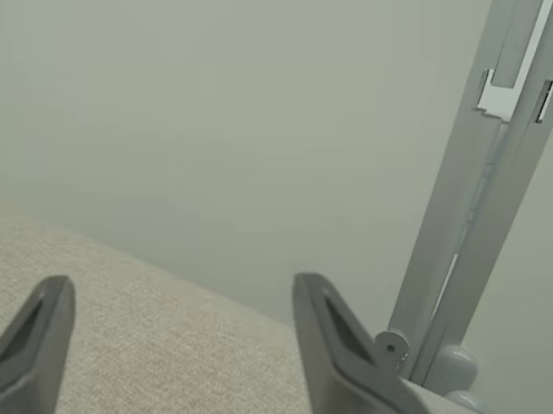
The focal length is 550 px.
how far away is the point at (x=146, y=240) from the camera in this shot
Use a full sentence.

Measured from the camera, the point at (x=146, y=240) is 28.8 inches away.

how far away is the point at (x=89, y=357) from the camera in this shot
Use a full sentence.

Measured from the camera, the point at (x=89, y=357) is 9.6 inches away.

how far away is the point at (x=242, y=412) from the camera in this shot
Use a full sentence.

Measured from the camera, the point at (x=242, y=412) is 9.3 inches away.

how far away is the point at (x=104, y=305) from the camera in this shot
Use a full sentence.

Measured from the camera, the point at (x=104, y=305) is 11.6 inches away.

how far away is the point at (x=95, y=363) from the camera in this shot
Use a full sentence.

Measured from the camera, the point at (x=95, y=363) is 9.5 inches away.

